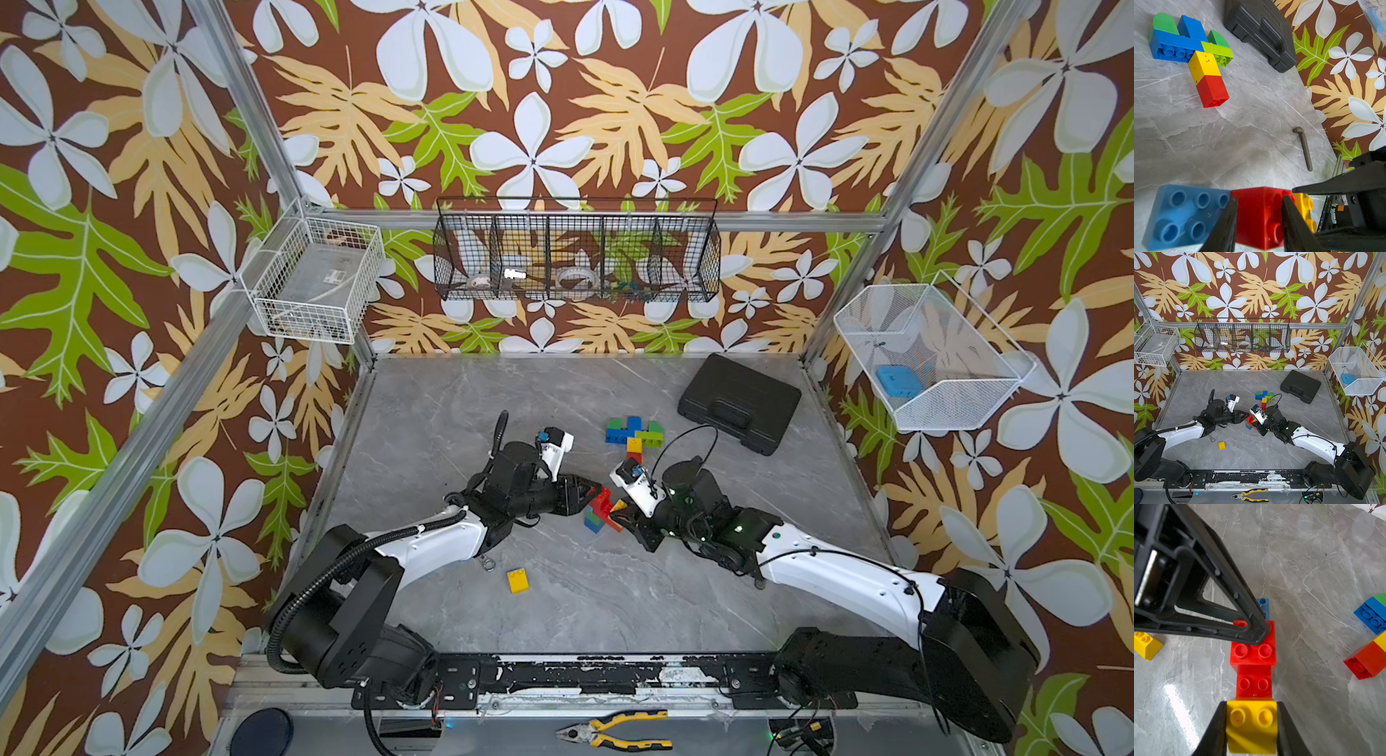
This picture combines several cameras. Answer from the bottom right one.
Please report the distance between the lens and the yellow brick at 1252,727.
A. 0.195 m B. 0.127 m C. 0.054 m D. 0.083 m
D. 0.083 m
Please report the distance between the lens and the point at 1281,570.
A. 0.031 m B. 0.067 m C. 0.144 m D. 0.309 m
D. 0.309 m
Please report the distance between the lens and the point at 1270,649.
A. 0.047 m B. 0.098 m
B. 0.098 m
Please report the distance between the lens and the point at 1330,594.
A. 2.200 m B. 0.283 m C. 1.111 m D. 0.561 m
B. 0.283 m
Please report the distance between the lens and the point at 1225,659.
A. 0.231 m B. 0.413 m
A. 0.231 m
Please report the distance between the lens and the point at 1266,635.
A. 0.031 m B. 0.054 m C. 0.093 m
C. 0.093 m
